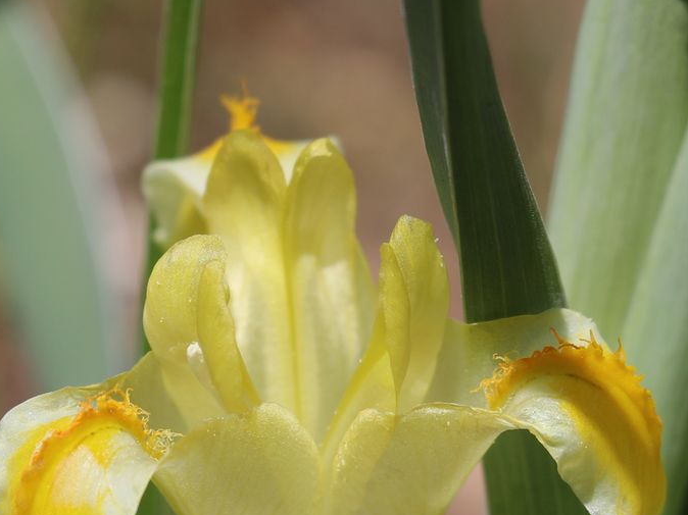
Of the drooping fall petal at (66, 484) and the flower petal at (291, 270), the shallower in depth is the drooping fall petal.
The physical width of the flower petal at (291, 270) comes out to 1.2 cm.
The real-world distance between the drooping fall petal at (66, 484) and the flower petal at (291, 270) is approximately 3.3 cm.
